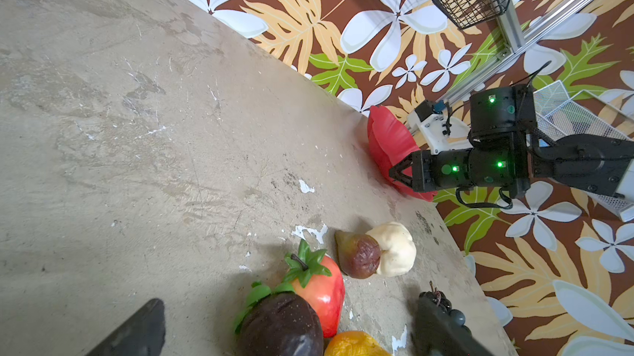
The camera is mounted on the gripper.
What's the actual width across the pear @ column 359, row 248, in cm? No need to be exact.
5 cm
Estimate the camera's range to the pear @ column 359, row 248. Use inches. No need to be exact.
11 in
